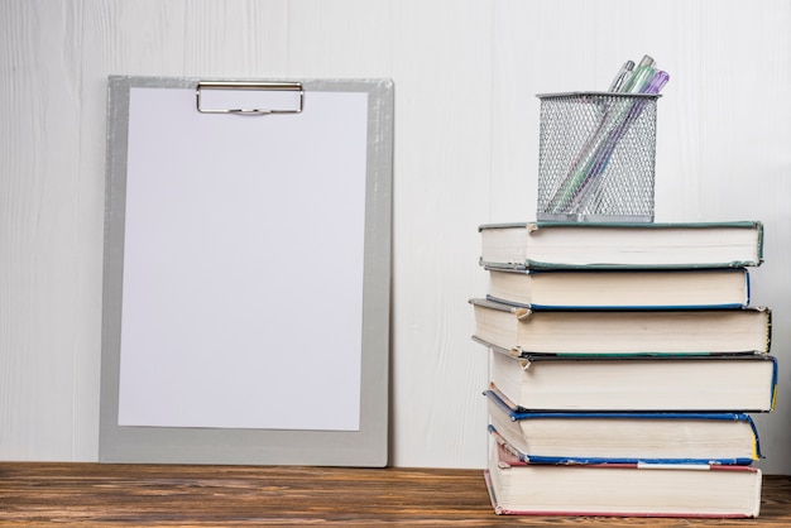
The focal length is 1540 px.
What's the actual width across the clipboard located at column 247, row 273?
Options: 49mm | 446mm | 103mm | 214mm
214mm
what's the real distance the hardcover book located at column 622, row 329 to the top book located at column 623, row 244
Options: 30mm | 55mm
55mm
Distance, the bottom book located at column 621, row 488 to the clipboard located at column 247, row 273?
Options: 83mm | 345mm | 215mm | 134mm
345mm
